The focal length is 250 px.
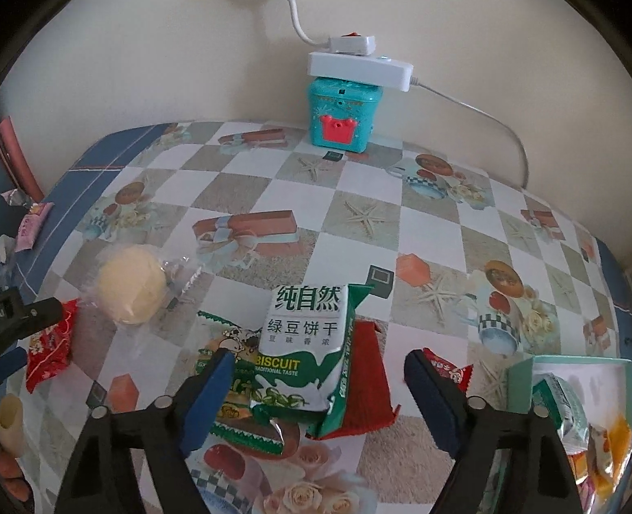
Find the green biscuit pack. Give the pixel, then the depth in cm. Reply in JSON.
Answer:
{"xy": [303, 353], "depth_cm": 10.4}

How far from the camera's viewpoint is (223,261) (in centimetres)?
18.9

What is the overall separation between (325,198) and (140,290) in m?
0.178

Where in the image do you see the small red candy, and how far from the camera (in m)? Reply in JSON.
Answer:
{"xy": [452, 371], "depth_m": 0.128}

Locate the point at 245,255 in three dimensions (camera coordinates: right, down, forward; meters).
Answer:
(-0.056, -0.002, 0.193)

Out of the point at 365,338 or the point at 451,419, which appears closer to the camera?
the point at 451,419

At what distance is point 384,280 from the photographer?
0.184 metres

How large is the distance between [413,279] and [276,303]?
0.379 feet

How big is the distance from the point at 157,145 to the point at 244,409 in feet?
1.293

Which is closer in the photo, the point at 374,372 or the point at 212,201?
the point at 374,372

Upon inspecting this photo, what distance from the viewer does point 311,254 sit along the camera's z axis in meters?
0.196

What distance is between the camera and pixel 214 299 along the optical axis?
0.170 metres

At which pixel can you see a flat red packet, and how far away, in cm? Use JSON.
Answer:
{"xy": [365, 381], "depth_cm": 11.7}

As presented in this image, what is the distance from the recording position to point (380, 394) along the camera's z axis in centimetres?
11.2

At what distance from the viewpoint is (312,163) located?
27.2 centimetres

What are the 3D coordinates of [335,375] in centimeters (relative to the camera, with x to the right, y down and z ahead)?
(0.8, 4.9, 9.6)

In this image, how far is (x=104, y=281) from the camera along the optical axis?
130mm

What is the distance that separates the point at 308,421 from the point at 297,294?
0.201 ft

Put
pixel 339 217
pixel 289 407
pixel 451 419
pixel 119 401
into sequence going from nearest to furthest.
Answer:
1. pixel 451 419
2. pixel 289 407
3. pixel 119 401
4. pixel 339 217

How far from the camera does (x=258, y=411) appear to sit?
0.325ft

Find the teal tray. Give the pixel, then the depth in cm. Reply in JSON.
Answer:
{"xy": [521, 375], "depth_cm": 12.0}
